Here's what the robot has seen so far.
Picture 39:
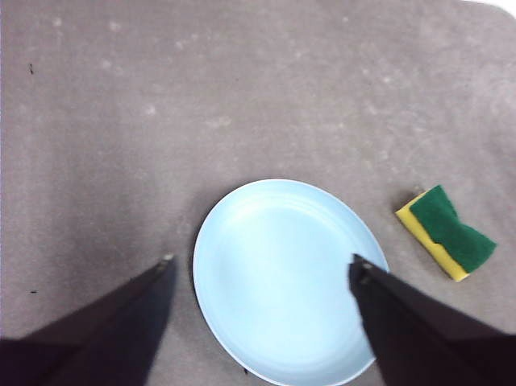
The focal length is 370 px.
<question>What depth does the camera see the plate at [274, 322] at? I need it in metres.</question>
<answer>The picture puts the plate at [274, 322] at a depth of 0.339 m.</answer>
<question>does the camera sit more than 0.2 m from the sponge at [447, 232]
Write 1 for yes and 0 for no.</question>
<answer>1</answer>
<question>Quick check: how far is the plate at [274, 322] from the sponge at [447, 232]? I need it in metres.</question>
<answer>Between the plate at [274, 322] and the sponge at [447, 232], the distance is 0.230 m.</answer>
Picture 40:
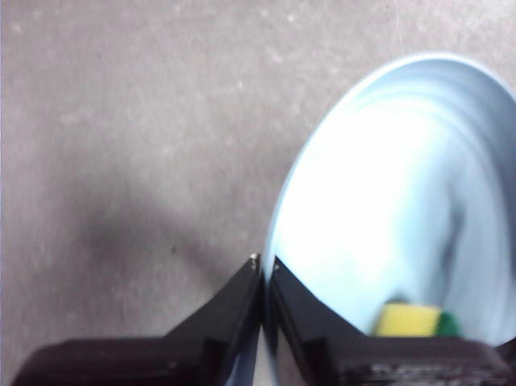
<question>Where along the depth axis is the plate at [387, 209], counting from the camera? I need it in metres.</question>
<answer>Seen from the camera, the plate at [387, 209] lies at a depth of 0.168 m.</answer>
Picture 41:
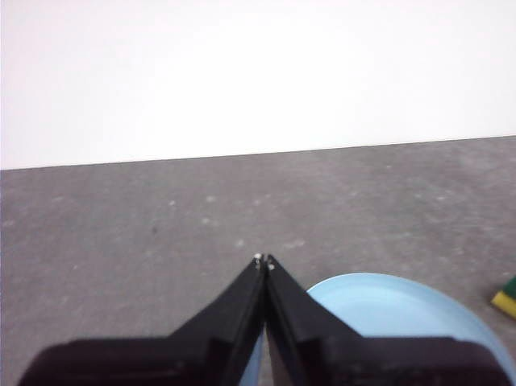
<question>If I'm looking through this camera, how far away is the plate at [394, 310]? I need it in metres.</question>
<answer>Relative to the camera, the plate at [394, 310] sits at a depth of 0.412 m.</answer>
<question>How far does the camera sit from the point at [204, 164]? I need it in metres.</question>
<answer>From where the picture was taken, the point at [204, 164] is about 0.783 m away.</answer>
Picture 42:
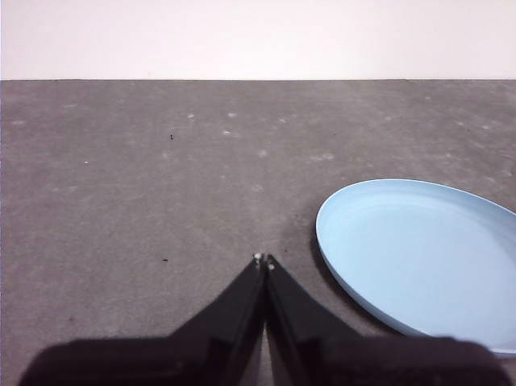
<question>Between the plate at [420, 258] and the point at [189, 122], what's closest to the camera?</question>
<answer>Of the plate at [420, 258] and the point at [189, 122], the camera is closer to the plate at [420, 258].</answer>
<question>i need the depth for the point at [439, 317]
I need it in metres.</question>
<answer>The estimated depth of the point at [439, 317] from the camera is 0.264 m.</answer>
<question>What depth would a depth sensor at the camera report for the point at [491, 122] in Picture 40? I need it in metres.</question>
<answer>The distance from the camera to the point at [491, 122] in Picture 40 is 0.181 m.</answer>
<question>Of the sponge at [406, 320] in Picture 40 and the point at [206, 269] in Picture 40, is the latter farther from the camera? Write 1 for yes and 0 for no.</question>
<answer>1</answer>
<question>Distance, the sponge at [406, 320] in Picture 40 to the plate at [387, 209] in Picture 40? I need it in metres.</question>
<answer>The segment joining the sponge at [406, 320] in Picture 40 and the plate at [387, 209] in Picture 40 has a length of 0.051 m.</answer>
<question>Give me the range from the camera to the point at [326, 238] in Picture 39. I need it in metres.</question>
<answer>The point at [326, 238] in Picture 39 lies at roughly 0.404 m from the camera.</answer>
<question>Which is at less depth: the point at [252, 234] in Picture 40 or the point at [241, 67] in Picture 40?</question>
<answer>Out of the point at [252, 234] in Picture 40 and the point at [241, 67] in Picture 40, closest to the camera is the point at [252, 234] in Picture 40.</answer>
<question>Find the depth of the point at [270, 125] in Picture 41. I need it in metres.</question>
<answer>The point at [270, 125] in Picture 41 is at a depth of 0.822 m.</answer>
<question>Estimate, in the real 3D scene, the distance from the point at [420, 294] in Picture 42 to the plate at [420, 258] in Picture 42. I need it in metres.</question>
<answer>The vector from the point at [420, 294] in Picture 42 to the plate at [420, 258] in Picture 42 has a length of 0.044 m.</answer>
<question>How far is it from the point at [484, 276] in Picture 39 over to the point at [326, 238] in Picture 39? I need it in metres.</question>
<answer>The real-world distance between the point at [484, 276] in Picture 39 and the point at [326, 238] in Picture 39 is approximately 0.215 m.</answer>
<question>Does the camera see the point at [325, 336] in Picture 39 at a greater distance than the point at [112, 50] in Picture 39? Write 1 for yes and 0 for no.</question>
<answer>0</answer>
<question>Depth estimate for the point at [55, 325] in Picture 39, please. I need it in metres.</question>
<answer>From where the picture was taken, the point at [55, 325] in Picture 39 is about 0.085 m away.</answer>
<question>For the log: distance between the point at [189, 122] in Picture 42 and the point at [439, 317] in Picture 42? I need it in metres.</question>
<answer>Measured in 3D, the distance from the point at [189, 122] in Picture 42 to the point at [439, 317] in Picture 42 is 0.425 m.</answer>
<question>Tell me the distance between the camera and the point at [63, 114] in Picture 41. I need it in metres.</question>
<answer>The depth of the point at [63, 114] in Picture 41 is 0.700 m.</answer>
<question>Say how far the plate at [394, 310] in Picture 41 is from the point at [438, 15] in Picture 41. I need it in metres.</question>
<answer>The distance from the plate at [394, 310] in Picture 41 to the point at [438, 15] in Picture 41 is 0.687 m.</answer>
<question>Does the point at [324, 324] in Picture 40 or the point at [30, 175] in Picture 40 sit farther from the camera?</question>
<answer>Of the point at [324, 324] in Picture 40 and the point at [30, 175] in Picture 40, the one with the larger depth is the point at [30, 175] in Picture 40.</answer>
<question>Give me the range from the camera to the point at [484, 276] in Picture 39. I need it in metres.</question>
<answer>The camera's distance to the point at [484, 276] in Picture 39 comes out to 0.454 m.</answer>
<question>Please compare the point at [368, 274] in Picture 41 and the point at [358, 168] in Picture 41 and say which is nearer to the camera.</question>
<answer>Depth-wise, of the point at [368, 274] in Picture 41 and the point at [358, 168] in Picture 41, the nearer is the point at [368, 274] in Picture 41.</answer>
